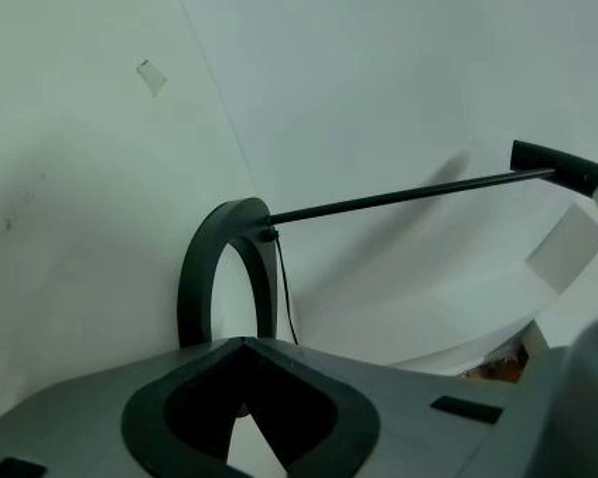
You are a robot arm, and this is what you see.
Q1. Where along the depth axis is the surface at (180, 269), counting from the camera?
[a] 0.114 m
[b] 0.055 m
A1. [a]

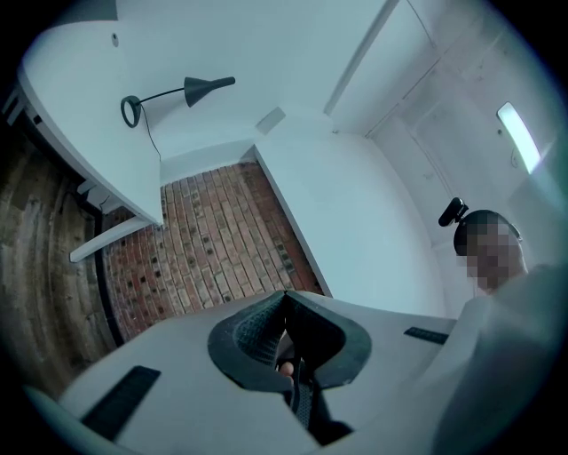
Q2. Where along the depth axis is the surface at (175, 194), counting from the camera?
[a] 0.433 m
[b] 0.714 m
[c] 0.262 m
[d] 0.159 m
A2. [b]

